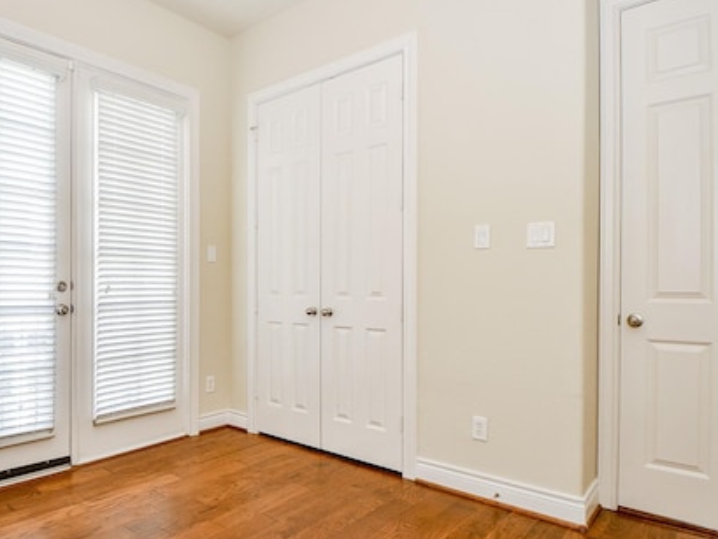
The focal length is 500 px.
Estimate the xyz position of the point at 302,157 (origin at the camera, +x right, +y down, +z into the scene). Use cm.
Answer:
(-39, -75, 335)

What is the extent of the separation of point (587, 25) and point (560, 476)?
206 centimetres

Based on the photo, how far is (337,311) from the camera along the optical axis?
315cm

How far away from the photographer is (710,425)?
7.88 feet

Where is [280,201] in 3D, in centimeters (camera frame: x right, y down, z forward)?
(-57, -48, 347)

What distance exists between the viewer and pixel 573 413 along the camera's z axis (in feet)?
7.90

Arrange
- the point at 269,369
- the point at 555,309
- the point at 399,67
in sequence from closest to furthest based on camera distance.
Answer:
1. the point at 555,309
2. the point at 399,67
3. the point at 269,369

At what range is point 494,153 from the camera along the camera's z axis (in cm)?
264

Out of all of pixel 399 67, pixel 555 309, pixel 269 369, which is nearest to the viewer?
pixel 555 309

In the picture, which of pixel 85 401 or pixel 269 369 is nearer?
pixel 85 401

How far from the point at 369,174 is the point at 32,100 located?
6.39ft

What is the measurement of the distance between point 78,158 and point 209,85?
1.25 metres

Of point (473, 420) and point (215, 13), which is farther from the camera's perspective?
point (215, 13)

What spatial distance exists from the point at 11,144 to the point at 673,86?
325 centimetres

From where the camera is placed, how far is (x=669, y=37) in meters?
2.52

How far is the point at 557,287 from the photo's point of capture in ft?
8.08

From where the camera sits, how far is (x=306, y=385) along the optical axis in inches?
130

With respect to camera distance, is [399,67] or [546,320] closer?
[546,320]

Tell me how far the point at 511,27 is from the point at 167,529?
2.86 m

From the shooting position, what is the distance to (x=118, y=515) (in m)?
2.17

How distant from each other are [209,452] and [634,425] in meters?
2.36

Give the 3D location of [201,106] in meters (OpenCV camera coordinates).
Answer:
(-1.16, -1.19, 3.54)

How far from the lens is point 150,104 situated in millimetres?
3191
